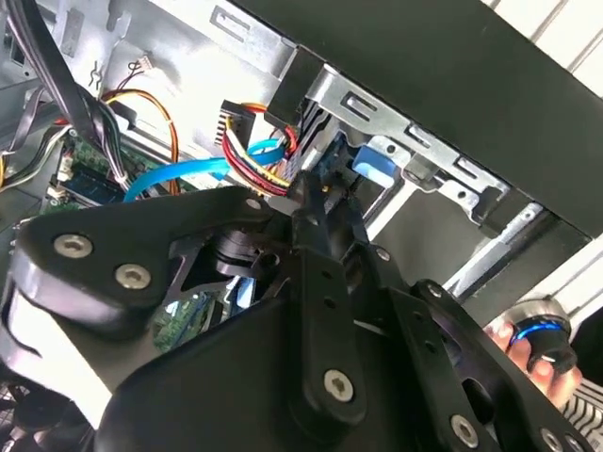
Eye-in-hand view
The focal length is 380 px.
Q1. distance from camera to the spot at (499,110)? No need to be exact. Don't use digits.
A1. One hundred seventeen millimetres.

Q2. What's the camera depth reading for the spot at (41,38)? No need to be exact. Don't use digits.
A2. One hundred fifty-one millimetres.

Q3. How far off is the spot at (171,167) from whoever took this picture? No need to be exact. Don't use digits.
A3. One hundred ninety millimetres.

